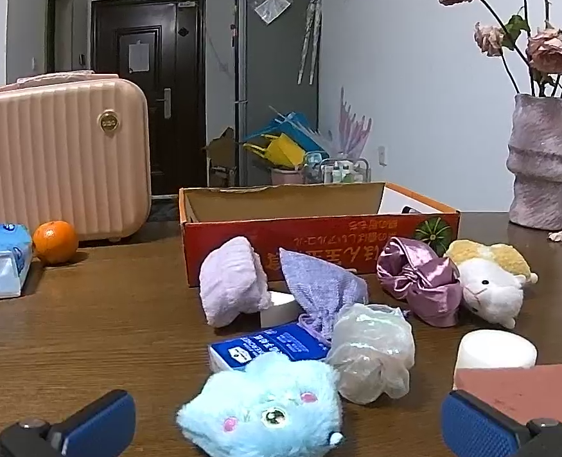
1. Camera distance of the spot at pixel <467, 376>, in inches?
10.8 inches.
2. Camera distance of the spot at pixel <91, 279>, in inches?
21.2 inches.
3. Camera distance of the spot at pixel <255, 7>, in inches?
119.8 inches.
4. Camera distance of the spot at pixel <503, 325>, in inches?
16.1 inches.
5. Camera distance of the spot at pixel <74, 45>, in inches?
155.1 inches.
6. Camera distance of the spot at pixel <189, 104>, in inches?
190.9 inches.
7. Give me the depth of the spot at pixel <164, 434>. (Unit: inches)
10.7 inches.
